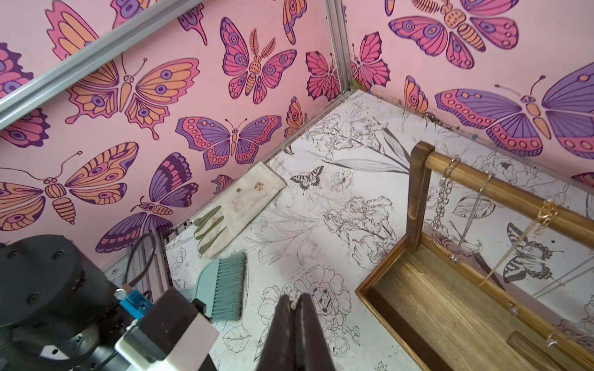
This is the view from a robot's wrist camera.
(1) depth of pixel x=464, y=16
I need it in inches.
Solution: roughly 16.0 in
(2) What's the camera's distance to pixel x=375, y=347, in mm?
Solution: roughly 375 mm
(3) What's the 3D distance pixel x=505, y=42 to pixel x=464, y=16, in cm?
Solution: roughly 7.9 cm
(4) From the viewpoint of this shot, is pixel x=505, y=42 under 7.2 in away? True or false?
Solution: false
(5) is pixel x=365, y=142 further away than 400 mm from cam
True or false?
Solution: true
